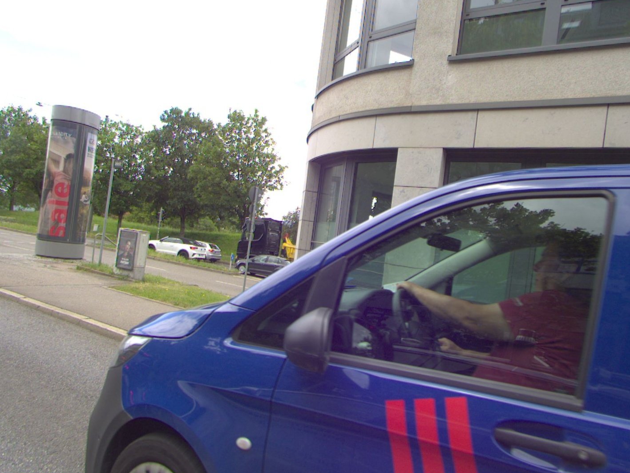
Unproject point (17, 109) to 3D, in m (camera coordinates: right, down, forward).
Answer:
(-37.70, -15.43, 56.70)

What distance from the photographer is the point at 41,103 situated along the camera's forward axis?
122 ft

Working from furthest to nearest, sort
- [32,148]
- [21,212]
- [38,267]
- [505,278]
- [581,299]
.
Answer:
[21,212]
[32,148]
[38,267]
[581,299]
[505,278]

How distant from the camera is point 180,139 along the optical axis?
42388 millimetres

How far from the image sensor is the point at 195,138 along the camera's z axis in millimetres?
41822

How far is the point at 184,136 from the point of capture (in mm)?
46106

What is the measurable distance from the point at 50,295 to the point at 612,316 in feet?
27.0

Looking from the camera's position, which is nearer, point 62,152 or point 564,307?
point 564,307

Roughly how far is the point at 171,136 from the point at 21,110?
2931 cm

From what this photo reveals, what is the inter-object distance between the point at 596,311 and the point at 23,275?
35.8 feet

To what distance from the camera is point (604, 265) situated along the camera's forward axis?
4.96 ft

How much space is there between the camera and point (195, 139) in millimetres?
46946

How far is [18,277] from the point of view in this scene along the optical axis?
29.8 feet

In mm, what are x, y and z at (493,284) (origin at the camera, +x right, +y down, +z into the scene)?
(536, 140, 1306)

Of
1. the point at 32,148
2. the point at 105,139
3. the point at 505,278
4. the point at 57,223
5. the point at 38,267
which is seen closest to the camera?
the point at 505,278

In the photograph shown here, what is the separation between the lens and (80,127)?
47.8 ft

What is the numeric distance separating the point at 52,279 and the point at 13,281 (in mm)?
883

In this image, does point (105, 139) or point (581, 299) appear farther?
point (105, 139)

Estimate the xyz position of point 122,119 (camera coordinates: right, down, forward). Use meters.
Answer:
(-16.56, -9.63, 38.24)

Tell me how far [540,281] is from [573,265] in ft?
1.37

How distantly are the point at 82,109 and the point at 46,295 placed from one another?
30.2ft

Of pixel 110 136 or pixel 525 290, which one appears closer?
pixel 525 290

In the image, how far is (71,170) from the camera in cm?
1454
